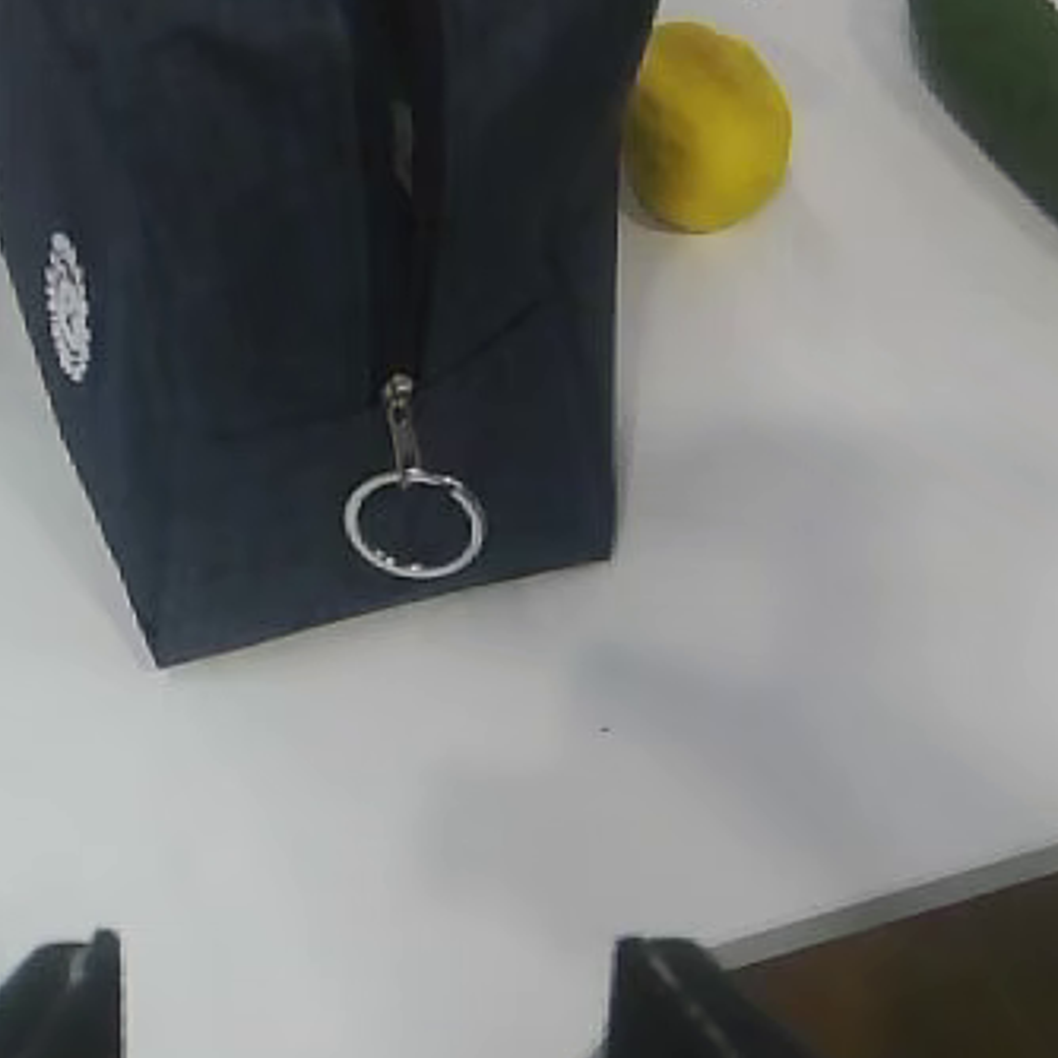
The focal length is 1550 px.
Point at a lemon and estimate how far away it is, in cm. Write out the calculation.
Pixel: (714, 128)
Opposite edges: (700, 233), (716, 31)
Apparent span = √((716 - 700)² + (233 - 31)²) = 203 px
Physical span ≈ 5.4 cm
Distance from the camera = focal length · physical span / apparent span = 1550 · 5.4 / 203 = 41.2 cm
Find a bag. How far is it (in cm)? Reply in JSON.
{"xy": [293, 264], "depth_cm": 28.2}
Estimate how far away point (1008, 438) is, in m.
0.397
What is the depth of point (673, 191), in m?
0.428
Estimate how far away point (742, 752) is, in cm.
33.9
